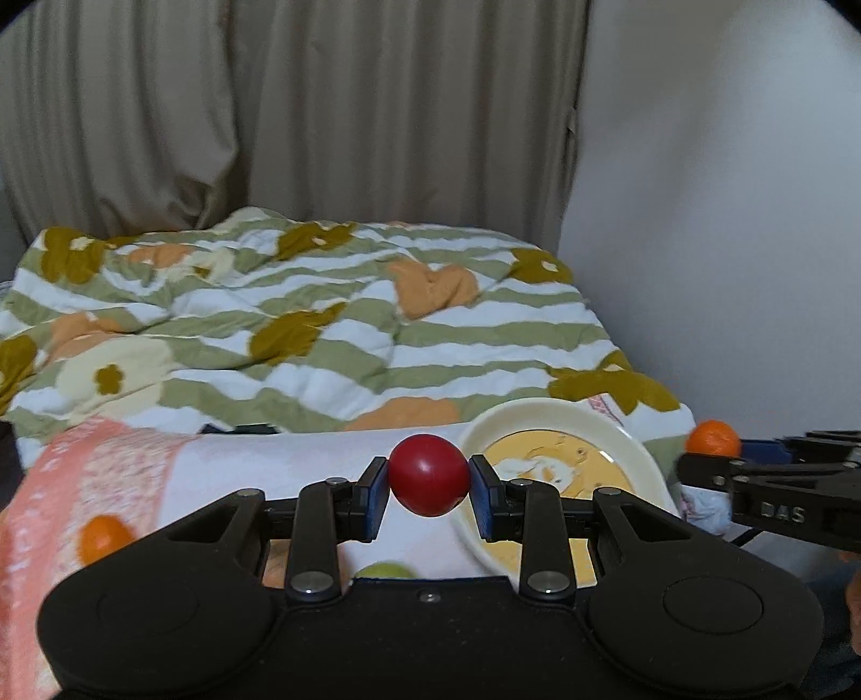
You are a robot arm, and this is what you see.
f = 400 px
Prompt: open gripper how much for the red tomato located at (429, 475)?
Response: 28mm

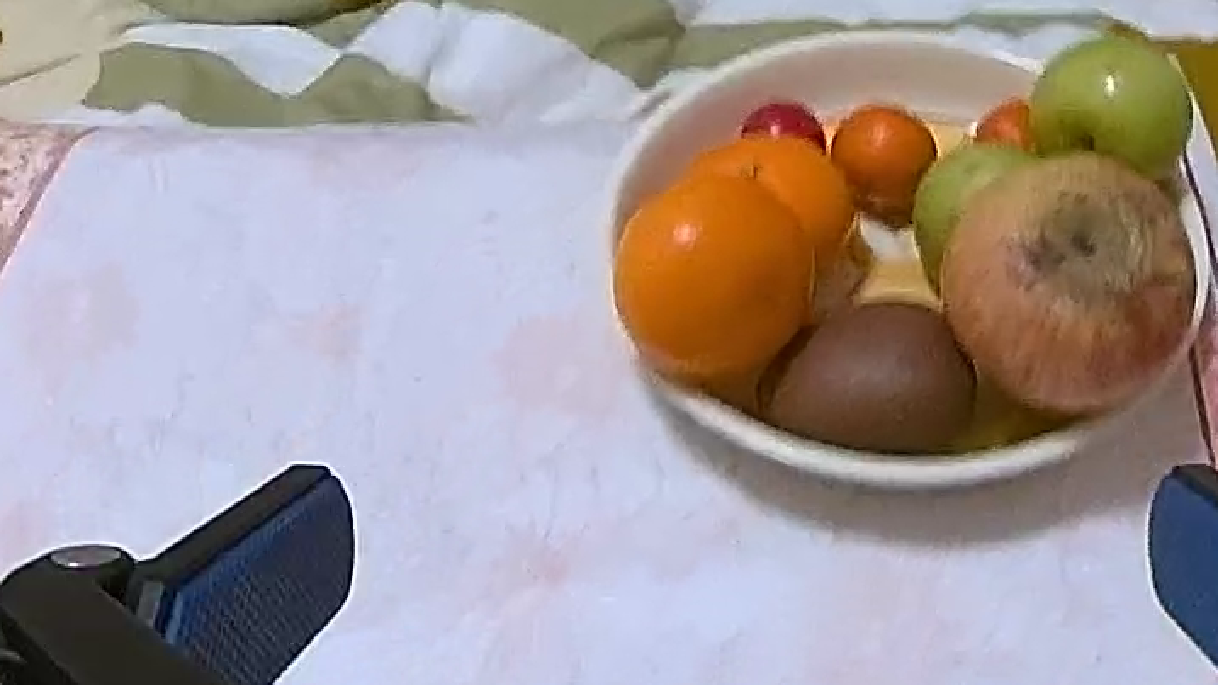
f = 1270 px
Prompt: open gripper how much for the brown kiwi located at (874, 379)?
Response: 56mm

